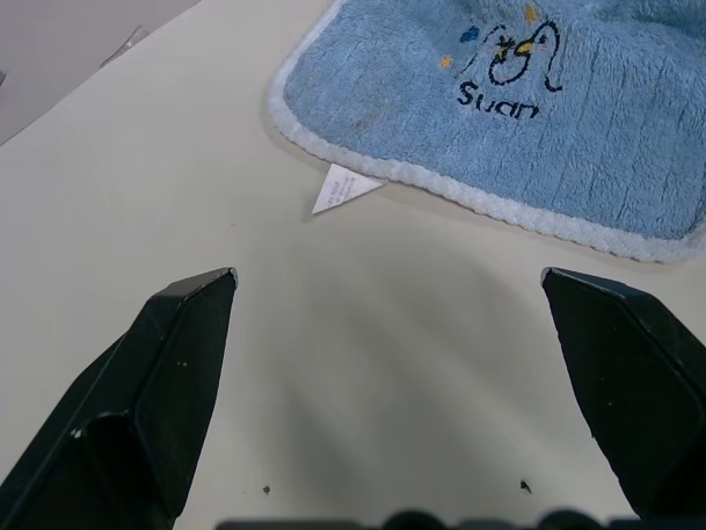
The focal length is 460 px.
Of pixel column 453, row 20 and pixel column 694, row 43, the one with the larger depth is pixel column 453, row 20.
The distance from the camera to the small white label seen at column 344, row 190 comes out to 204 millimetres.
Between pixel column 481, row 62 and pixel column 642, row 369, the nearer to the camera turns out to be pixel column 642, row 369.
